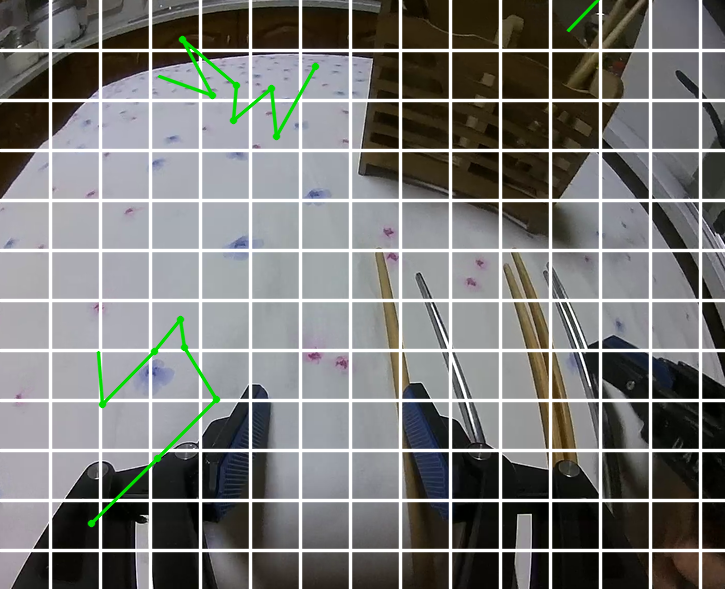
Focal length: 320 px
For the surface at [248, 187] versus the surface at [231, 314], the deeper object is the surface at [248, 187].
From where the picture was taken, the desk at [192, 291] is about 0.140 meters away.
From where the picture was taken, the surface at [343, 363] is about 0.135 meters away.
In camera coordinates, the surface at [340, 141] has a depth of 0.234 meters.
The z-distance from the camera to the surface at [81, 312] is 0.119 meters.
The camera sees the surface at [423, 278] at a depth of 0.168 meters.
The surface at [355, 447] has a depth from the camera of 0.116 meters.
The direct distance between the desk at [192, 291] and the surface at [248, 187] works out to 0.082 meters.
